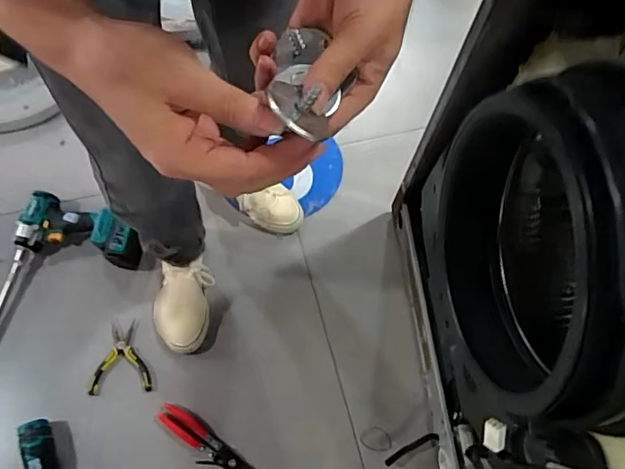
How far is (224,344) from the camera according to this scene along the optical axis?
3.073 ft

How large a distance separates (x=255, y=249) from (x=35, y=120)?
1.970ft

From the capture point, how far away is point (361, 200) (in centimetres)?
107.2

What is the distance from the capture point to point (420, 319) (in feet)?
2.994

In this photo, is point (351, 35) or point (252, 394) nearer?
point (351, 35)

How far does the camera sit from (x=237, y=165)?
26.8cm

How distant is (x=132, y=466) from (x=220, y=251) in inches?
16.98

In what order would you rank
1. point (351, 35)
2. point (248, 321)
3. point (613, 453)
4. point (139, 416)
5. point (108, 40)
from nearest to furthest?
point (108, 40) → point (351, 35) → point (613, 453) → point (139, 416) → point (248, 321)

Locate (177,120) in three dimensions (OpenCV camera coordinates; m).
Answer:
(-0.071, -0.059, 0.258)

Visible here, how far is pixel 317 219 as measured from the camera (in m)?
1.072

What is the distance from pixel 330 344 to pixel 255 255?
0.244 m

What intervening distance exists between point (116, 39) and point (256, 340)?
762 mm

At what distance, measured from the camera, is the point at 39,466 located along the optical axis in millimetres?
776

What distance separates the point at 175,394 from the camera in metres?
0.882

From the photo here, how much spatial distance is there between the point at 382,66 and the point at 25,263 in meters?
0.927

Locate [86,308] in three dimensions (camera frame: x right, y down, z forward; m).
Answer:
(-0.467, 0.152, 0.995)

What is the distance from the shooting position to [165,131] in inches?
10.07

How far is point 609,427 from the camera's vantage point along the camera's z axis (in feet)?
1.626

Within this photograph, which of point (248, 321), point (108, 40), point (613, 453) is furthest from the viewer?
point (248, 321)

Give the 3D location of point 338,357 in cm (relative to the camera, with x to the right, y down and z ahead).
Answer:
(4.7, 23.9, 95.8)

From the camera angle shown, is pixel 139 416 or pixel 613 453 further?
pixel 139 416

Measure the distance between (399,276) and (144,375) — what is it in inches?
20.92
